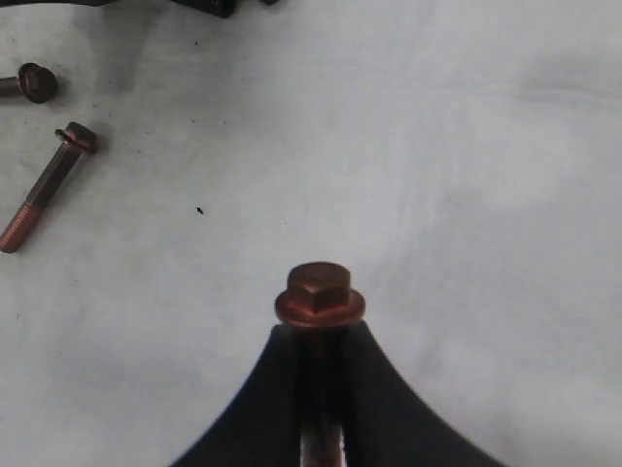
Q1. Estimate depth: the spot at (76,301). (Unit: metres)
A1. Its depth is about 0.236 metres.

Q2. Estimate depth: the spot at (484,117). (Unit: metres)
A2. Its depth is about 0.214 metres.

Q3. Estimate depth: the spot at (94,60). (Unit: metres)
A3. Its depth is about 0.253 metres.

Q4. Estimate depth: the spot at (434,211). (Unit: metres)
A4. Its depth is about 0.212 metres.

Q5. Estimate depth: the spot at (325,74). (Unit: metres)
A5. Its depth is about 0.230 metres.

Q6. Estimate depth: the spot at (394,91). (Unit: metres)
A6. Its depth is about 0.223 metres.

